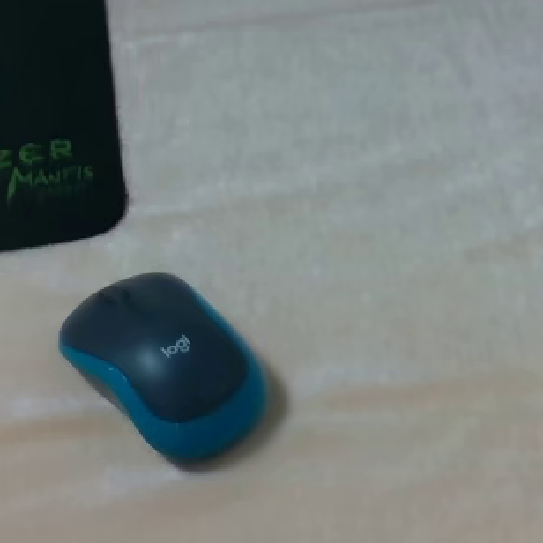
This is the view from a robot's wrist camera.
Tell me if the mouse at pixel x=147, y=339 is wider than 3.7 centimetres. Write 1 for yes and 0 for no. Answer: 1
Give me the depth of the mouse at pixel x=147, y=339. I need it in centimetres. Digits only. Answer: 40.2
